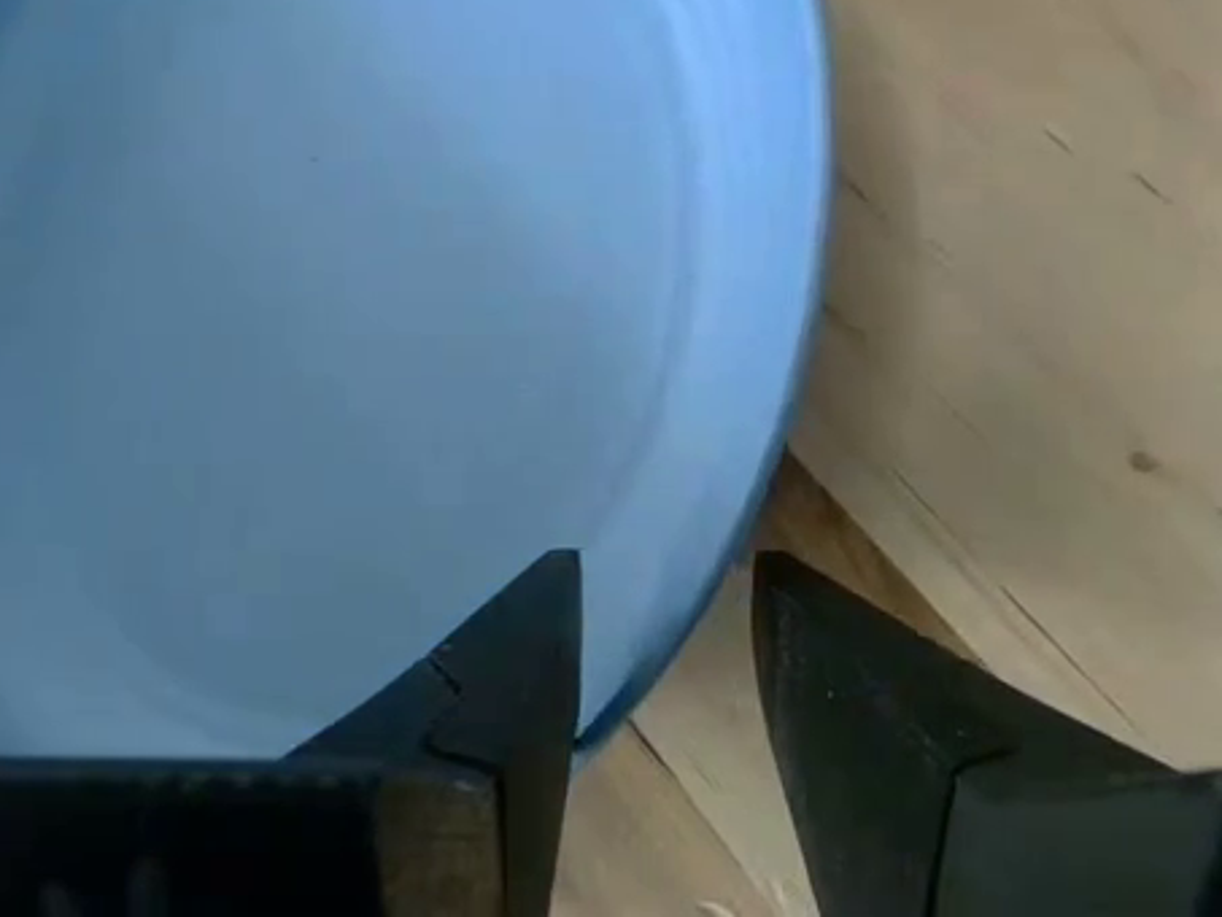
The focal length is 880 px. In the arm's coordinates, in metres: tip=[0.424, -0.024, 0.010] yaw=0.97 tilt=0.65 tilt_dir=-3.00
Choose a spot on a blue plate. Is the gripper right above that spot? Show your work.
Blue plate: pixel (327, 246)
Where the gripper would land: (687, 590)
Error right in the image ≈ -0.067 m
Error up in the image ≈ 0.059 m
Image right, in the arm's axes = (cos(yaw), sin(yaw)) = (cos(0.97), sin(0.97)) = (0.565, 0.825)
Image up, in the arm's axes = (-sin(yaw), cos(yaw)) = (-0.825, 0.565)
Move = error right × image right + error up × image up = -0.067 × (0.565, 0.825) + 0.059 × (-0.825, 0.565) = (-0.087, -0.022) m
Goal = tip + move = (0.424, -0.024) + (-0.087, -0.022) = (0.337, -0.046) m
Distance to move = √((-0.087)² + (-0.022)²) = 0.090 m
Lined up (within 0.02 m)? 0.090 ≥ 0.02, so no
